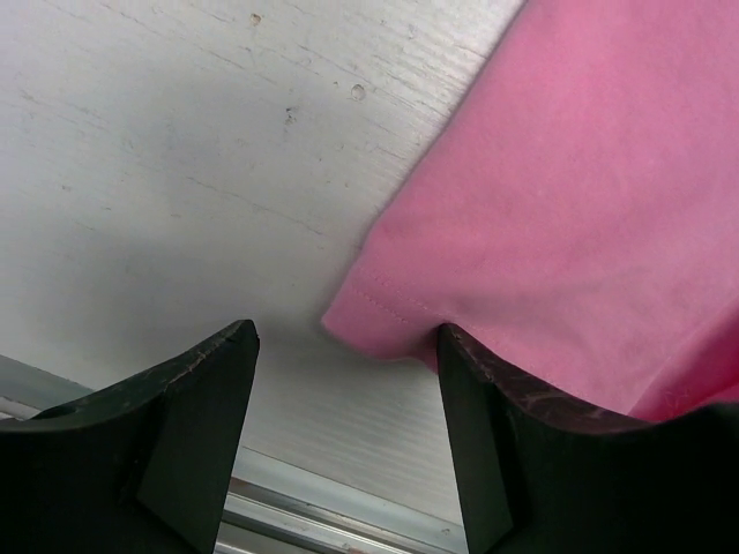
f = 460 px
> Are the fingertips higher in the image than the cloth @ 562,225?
No
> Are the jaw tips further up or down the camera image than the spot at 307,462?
Up
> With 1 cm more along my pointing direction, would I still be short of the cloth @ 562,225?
Yes
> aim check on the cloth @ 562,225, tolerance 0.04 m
No
